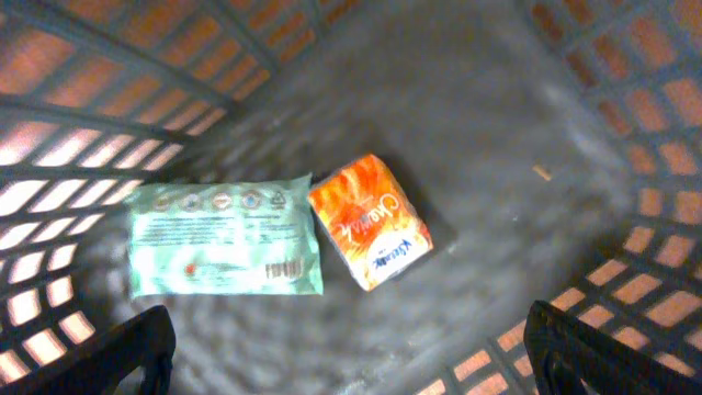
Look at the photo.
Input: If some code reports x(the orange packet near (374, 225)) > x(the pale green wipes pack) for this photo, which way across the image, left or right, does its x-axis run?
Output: right
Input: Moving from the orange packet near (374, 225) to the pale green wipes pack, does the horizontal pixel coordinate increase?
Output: no
